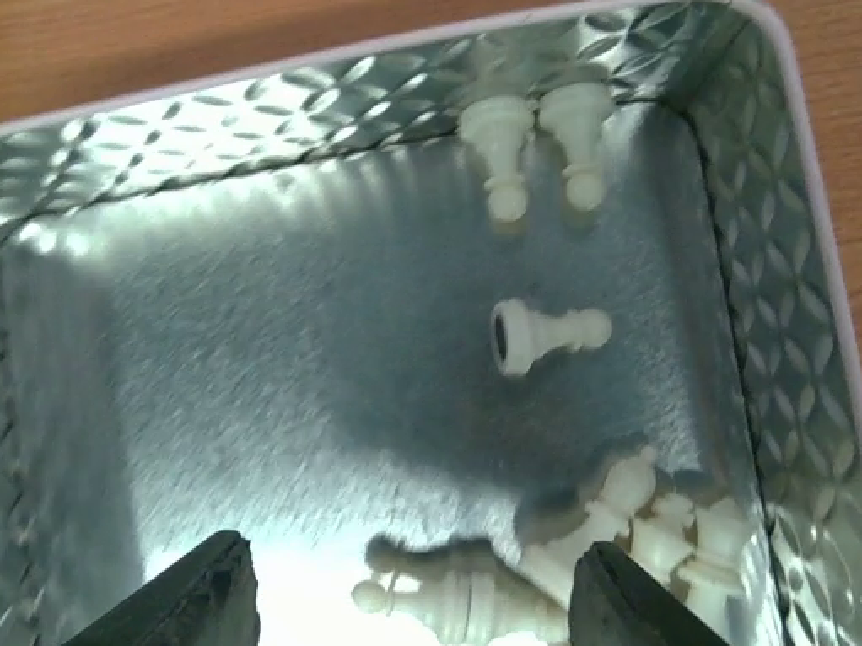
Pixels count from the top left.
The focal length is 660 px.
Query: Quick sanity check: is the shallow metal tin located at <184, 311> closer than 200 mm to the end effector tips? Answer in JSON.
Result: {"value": true}
